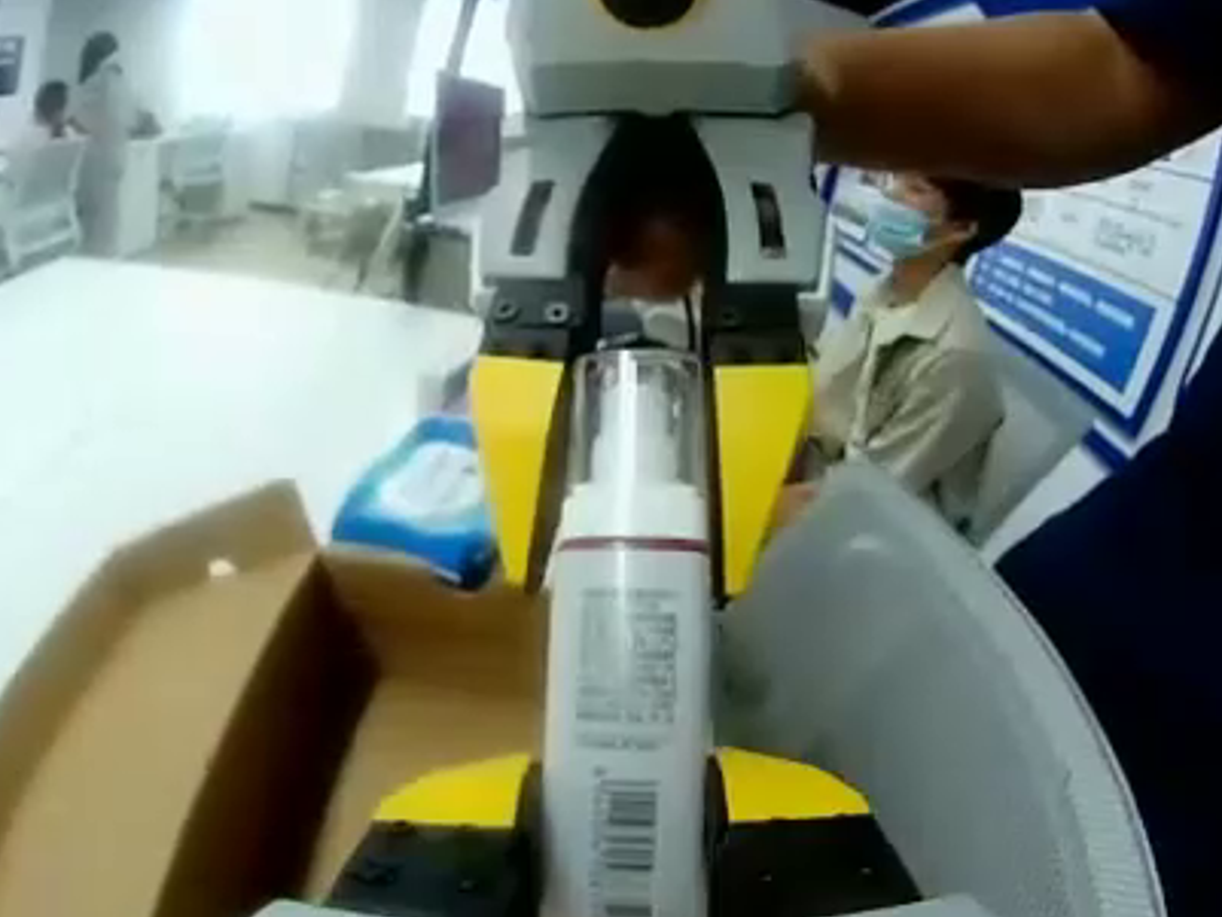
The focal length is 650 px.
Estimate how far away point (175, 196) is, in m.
3.50
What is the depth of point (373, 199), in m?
2.31
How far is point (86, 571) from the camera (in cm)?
32.6
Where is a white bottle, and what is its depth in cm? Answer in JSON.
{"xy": [629, 662], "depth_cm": 10.5}
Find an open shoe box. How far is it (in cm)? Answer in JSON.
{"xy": [129, 784], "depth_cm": 17.6}
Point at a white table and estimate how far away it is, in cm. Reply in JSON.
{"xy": [83, 403], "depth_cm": 48.3}
